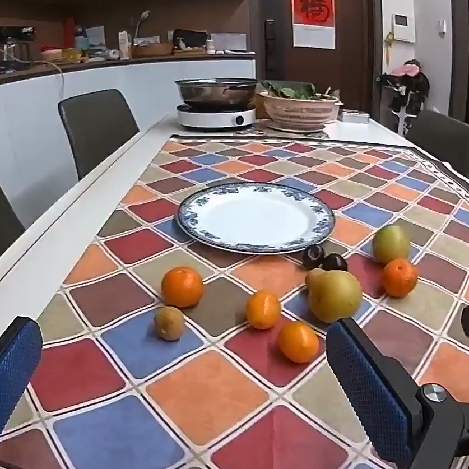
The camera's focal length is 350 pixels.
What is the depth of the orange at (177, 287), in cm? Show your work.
True size: about 3.9 cm
Edges: (161, 287), (203, 287)
Size in pixels = 203 - 161 = 42 px
Depth = focal length * true size / size in pixels = 350 * 3.9 / 42 = 32.5 cm
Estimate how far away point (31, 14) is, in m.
1.67
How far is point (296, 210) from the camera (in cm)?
49.8
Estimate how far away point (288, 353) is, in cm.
24.7
